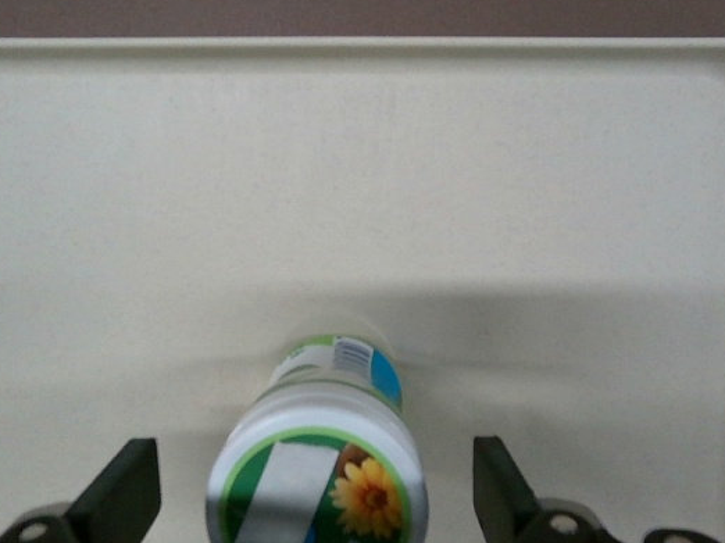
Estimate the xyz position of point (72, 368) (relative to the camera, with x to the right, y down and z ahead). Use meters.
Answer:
(-0.115, 0.039, 0.211)

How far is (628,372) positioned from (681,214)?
0.209ft

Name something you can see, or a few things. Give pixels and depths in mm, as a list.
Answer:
- green gum (318, 486): 127 mm
- cream tray (568, 202): 203 mm

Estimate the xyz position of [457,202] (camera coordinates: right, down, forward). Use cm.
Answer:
(3.6, -2.6, 20.3)

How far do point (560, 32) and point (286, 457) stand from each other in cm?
17.6

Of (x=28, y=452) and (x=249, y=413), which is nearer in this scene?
(x=249, y=413)

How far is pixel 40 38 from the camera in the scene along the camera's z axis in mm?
197

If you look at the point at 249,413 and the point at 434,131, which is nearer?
the point at 249,413

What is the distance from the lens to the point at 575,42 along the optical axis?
0.629 ft

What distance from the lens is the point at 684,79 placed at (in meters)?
0.197

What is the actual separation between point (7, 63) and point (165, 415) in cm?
14.9

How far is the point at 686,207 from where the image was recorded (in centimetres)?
20.2

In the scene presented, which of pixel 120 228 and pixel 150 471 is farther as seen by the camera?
pixel 120 228

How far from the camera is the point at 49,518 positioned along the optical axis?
101 mm

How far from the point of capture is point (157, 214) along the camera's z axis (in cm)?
20.4

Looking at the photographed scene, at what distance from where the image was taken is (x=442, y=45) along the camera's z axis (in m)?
0.192

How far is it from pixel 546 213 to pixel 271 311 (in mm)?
112

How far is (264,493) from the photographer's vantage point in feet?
0.416
